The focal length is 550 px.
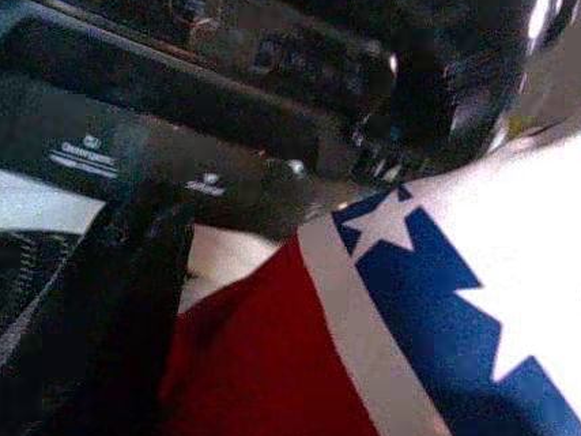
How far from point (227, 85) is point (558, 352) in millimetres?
314

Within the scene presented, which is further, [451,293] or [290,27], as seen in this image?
[290,27]

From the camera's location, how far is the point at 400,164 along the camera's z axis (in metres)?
0.414

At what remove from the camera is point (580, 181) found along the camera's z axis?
69 millimetres

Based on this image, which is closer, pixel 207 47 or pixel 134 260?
pixel 134 260

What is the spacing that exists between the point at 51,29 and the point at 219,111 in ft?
0.363

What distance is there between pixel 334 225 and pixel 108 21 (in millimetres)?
273

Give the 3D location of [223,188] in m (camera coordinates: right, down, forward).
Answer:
(-0.048, -0.022, 0.403)

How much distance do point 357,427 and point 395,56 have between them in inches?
13.14

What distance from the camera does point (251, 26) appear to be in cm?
33.3

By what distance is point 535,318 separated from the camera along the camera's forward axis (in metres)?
0.064

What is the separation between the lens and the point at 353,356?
0.065 m

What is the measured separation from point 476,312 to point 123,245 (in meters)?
0.046

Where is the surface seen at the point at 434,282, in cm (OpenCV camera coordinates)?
(1.7, 0.7, 6.4)

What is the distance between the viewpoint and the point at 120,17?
12.09 inches

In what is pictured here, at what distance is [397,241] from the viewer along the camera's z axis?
0.224ft

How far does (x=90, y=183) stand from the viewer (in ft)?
1.250

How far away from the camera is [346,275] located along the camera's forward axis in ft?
0.229

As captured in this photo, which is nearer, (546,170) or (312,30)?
(546,170)

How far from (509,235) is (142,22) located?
294mm

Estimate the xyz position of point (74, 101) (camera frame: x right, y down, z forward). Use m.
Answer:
(-0.133, -0.072, 0.337)
